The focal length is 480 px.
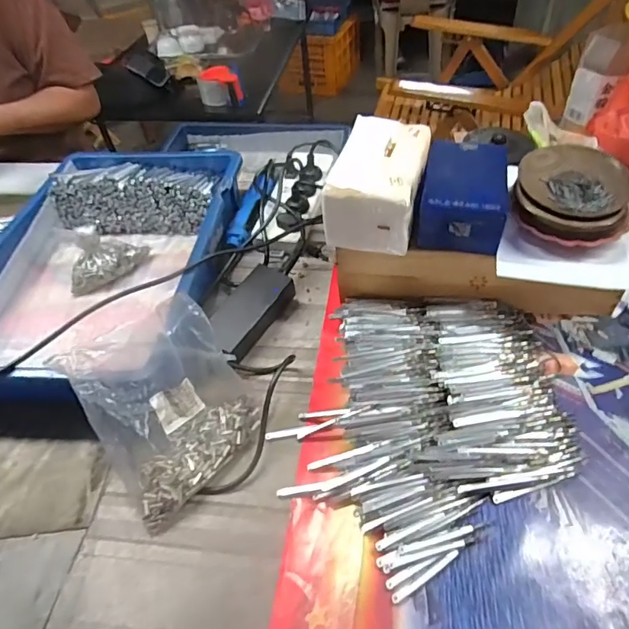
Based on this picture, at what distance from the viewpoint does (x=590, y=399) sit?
503mm

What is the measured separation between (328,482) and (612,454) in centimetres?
28.1

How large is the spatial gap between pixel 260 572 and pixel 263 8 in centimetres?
176.6

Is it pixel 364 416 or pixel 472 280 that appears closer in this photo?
pixel 364 416

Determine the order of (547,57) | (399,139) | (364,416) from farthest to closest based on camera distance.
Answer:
(547,57) > (399,139) > (364,416)

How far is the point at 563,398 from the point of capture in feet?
1.66

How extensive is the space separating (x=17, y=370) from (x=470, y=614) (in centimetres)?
47.3

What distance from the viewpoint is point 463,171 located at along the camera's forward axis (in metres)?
0.55

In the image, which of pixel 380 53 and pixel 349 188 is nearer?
pixel 349 188

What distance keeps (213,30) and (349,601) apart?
1.57 metres

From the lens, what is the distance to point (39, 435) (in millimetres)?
533

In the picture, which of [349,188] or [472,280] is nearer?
[349,188]

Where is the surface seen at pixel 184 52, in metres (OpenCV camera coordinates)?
(-0.387, -0.782, 1.433)

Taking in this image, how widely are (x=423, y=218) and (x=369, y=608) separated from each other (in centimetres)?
37.2

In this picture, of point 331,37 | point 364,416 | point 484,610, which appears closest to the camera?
point 484,610

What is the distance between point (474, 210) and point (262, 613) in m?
0.42

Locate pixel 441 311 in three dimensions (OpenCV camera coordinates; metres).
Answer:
(0.154, -0.004, 0.570)

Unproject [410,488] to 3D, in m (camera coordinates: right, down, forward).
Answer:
(0.090, 0.161, 0.446)

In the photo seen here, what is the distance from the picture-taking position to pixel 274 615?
15.82 inches

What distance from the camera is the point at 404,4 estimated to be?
1.87 m

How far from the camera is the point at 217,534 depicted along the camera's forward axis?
1.483 ft

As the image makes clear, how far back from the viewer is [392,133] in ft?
1.76

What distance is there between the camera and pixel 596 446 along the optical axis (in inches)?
18.48
